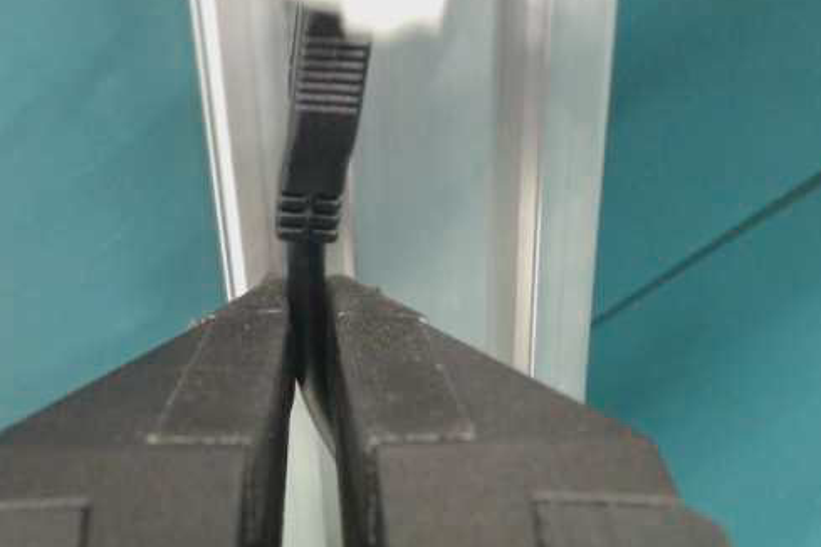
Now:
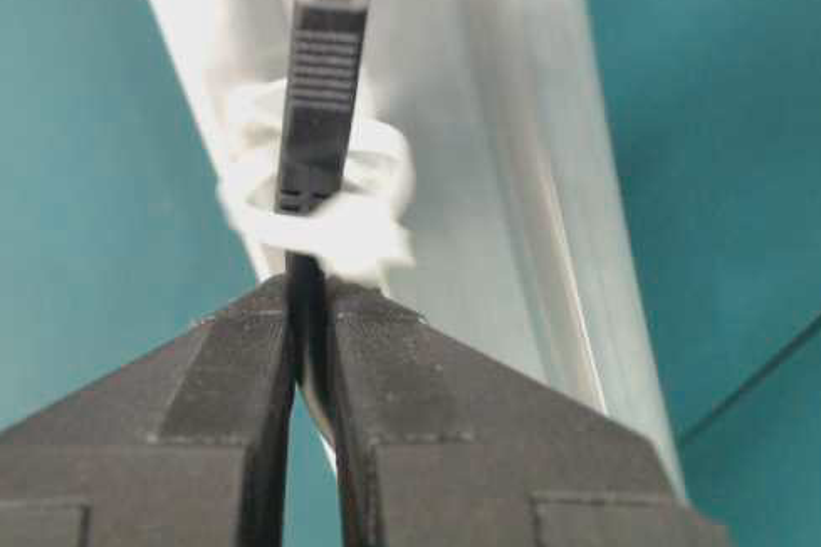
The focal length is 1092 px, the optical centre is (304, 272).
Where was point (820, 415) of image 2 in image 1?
[730, 321]
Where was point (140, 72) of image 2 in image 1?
out of view
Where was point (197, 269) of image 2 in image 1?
[140, 22]
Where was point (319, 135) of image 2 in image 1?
moved
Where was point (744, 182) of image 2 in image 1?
[747, 60]
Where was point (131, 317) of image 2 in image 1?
[44, 65]
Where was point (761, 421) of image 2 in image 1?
[676, 318]
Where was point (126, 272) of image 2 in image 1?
[52, 6]
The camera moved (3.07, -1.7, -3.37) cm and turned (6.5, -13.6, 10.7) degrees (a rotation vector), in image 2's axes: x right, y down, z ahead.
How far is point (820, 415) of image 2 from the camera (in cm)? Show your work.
In image 1: (730, 321)
Lens distortion: small
Without the rotation = (730, 321) rotated by (-6.5, 13.6, -10.7) degrees = (1085, 343)
Shift in x = 1085 - 820 = 265 px
Pixels from centre = 1085 - 304 = 781 px
Depth = (focal length * move right - pixels from centre * move ahead) / shift = (1092 * 3.07 - 781 * (-3.37)) / 265 = (3352.44 - (-2631.97)) / 265 = 5984.41 / 265 = 22.6 cm
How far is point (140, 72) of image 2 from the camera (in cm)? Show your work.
In image 1: out of view, so can't triangulate
Depth by eye: about 19.2 cm
